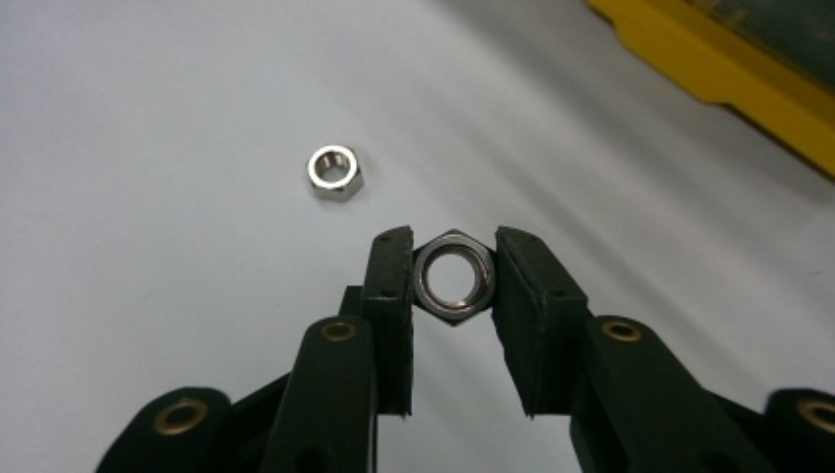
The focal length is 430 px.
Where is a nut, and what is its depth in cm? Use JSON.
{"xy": [335, 156], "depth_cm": 18.2}
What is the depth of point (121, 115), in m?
0.198
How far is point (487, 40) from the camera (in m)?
0.211
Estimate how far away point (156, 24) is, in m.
0.216
